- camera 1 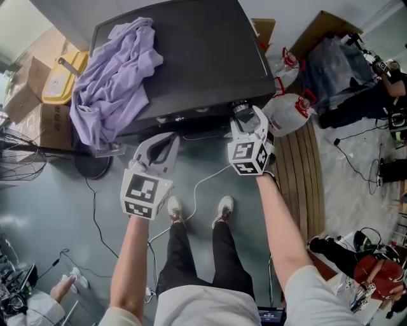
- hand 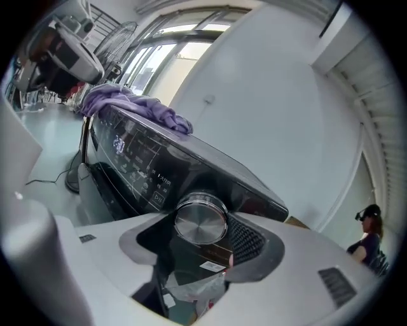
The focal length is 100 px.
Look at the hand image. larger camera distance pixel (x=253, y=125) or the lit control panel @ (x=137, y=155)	Pixel (x=253, y=125)
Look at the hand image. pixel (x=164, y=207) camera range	4 inches
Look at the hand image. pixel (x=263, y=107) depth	26 inches
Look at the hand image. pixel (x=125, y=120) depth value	4 inches
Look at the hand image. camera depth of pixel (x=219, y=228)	3 inches
